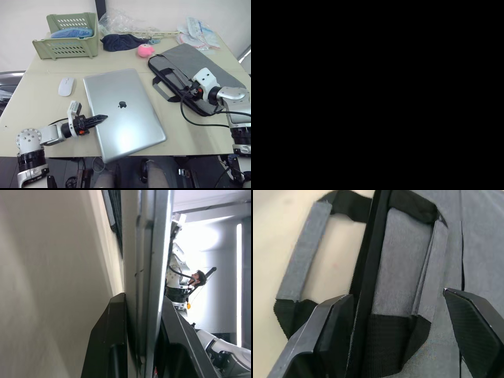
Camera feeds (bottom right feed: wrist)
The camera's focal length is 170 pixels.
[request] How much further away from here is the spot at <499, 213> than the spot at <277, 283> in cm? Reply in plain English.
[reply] 14.0 centimeters behind.
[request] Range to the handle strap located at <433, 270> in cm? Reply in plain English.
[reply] Looks like 14.7 centimeters.
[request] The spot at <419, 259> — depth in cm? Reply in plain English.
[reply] Roughly 14.8 centimeters from the viewpoint.
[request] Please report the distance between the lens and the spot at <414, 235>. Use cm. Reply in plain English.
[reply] It's 15.7 centimeters away.
